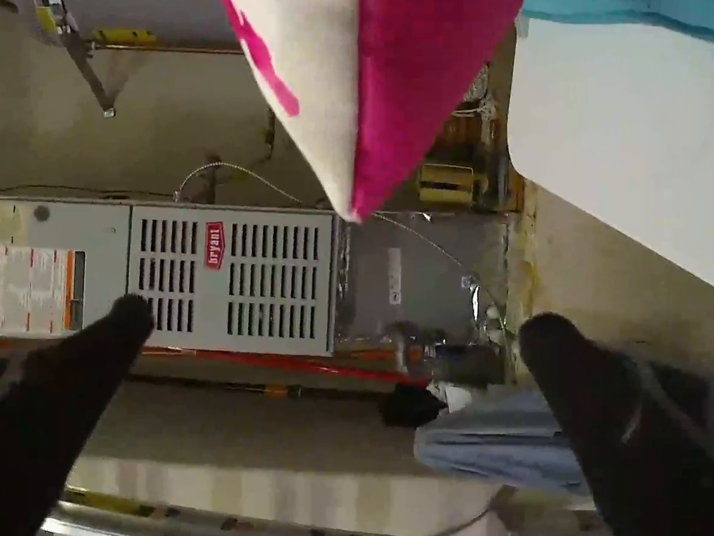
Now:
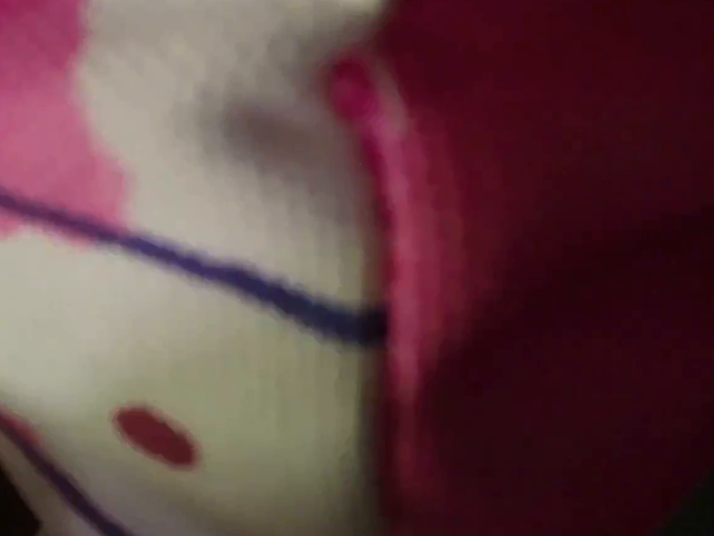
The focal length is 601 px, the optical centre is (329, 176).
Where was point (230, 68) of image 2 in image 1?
out of view
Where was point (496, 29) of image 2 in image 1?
out of view
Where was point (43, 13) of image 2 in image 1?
out of view
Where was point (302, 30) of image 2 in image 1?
out of view
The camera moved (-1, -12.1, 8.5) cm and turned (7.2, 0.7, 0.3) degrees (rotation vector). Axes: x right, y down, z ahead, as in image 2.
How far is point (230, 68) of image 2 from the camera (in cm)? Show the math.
Same point in image 1: out of view, so can't triangulate
Depth ≈ 3.5 cm
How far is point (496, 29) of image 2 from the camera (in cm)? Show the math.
Same point in image 1: out of view, so can't triangulate
Depth ≈ 3.8 cm
